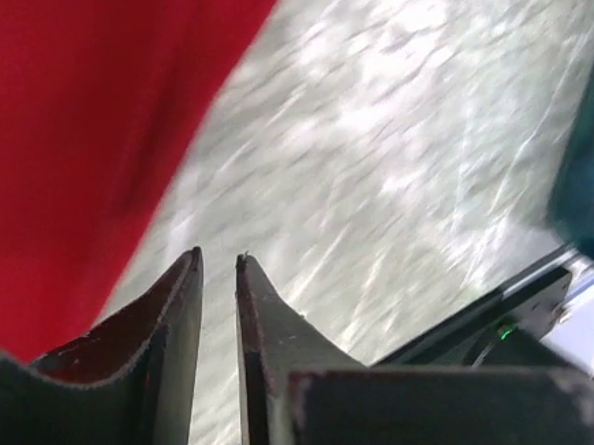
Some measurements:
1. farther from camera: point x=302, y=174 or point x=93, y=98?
point x=302, y=174
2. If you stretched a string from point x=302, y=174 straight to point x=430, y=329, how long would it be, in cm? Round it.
19
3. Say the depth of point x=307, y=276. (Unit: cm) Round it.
26
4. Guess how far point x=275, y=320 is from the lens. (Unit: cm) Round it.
10
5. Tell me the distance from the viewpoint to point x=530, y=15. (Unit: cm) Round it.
27
